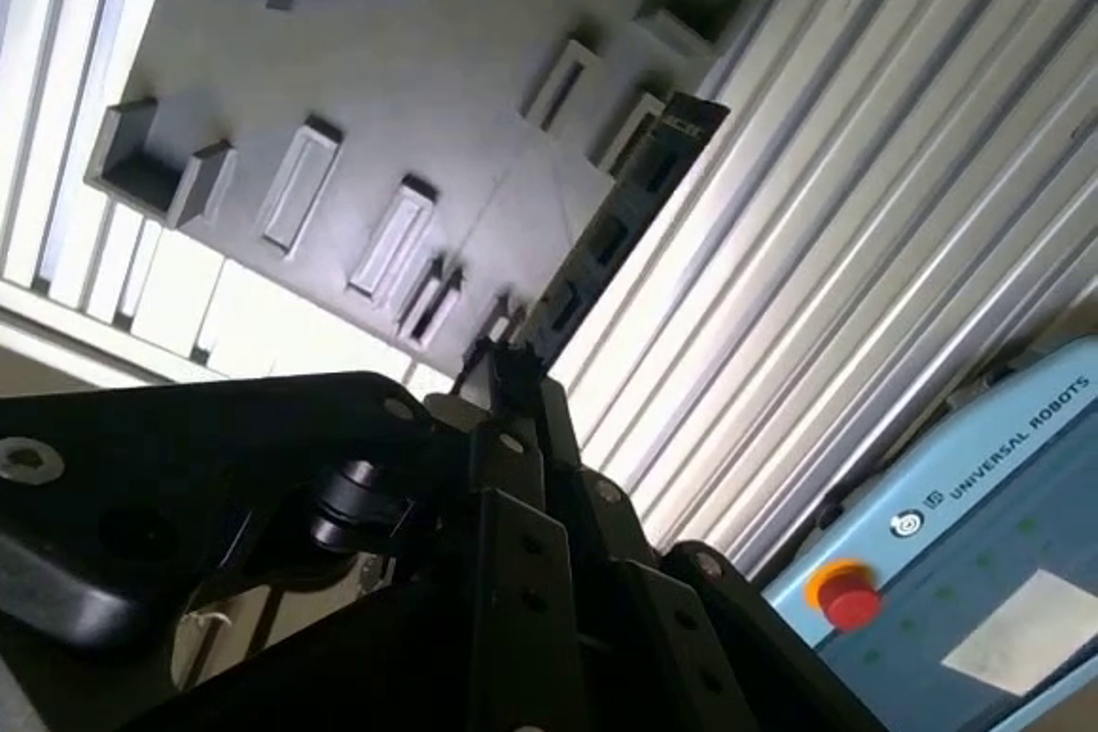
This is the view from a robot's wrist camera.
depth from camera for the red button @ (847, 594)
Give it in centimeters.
38.2 cm
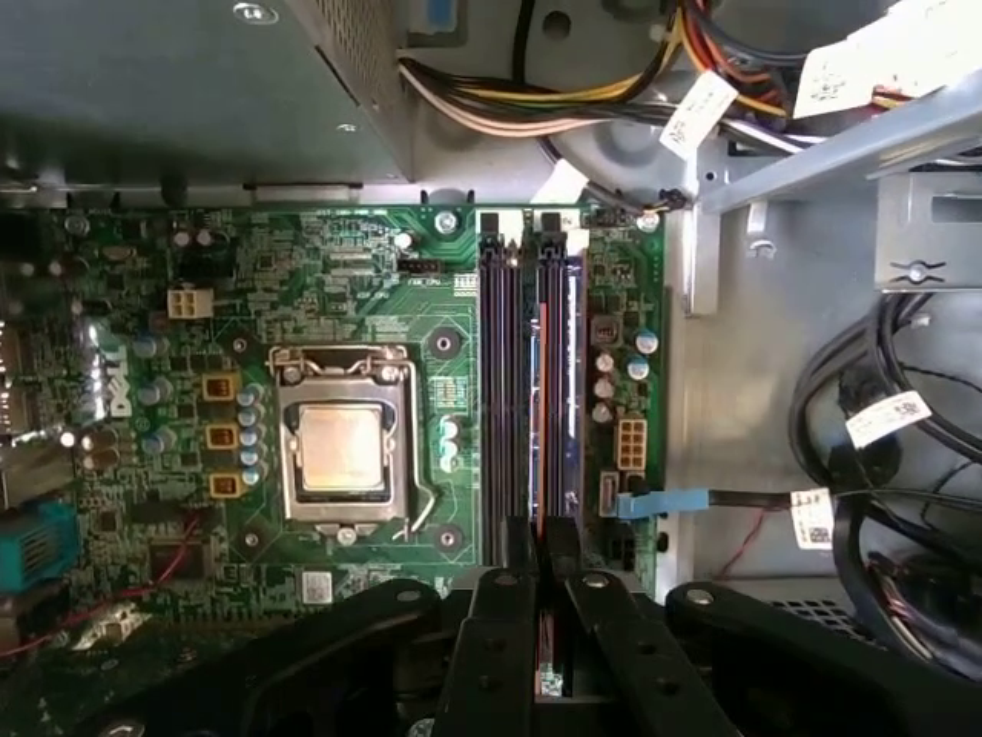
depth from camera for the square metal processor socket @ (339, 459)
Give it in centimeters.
22.3 cm
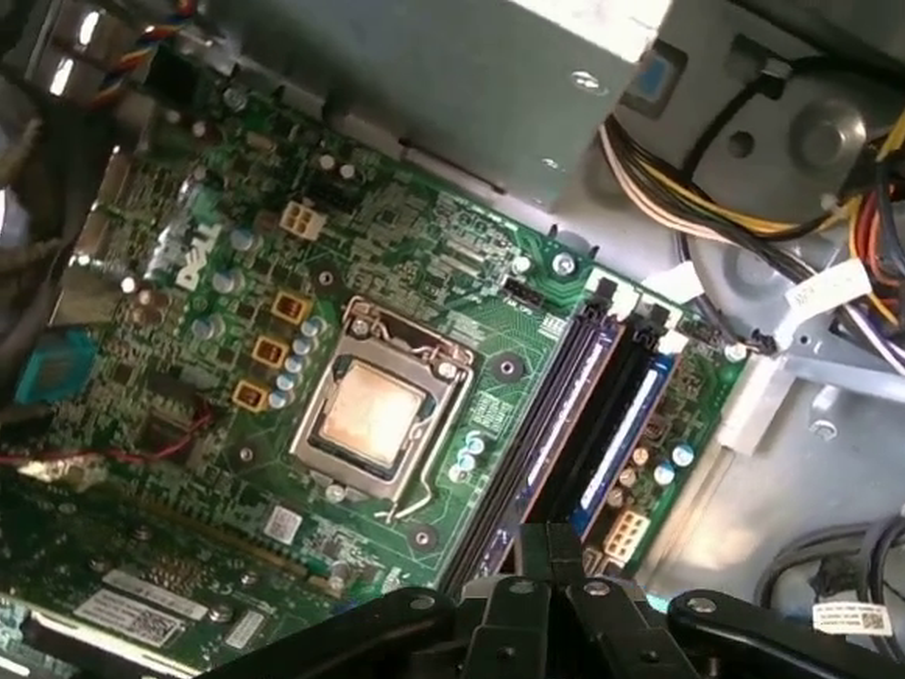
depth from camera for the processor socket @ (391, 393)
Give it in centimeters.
22.8 cm
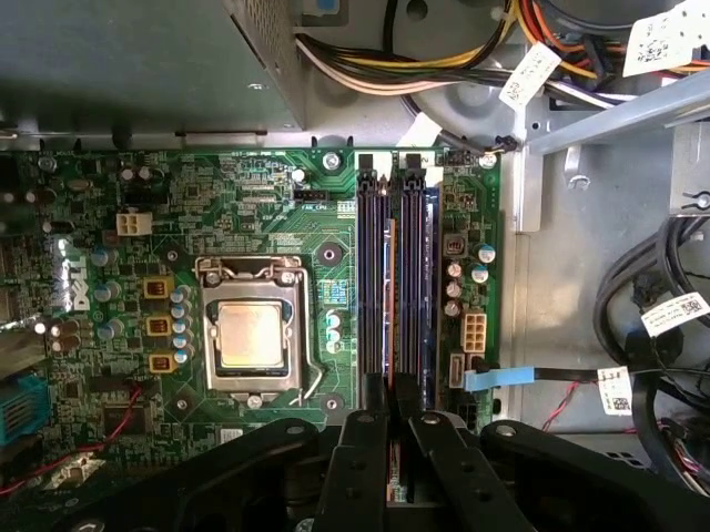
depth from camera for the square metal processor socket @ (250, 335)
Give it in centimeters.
20.9 cm
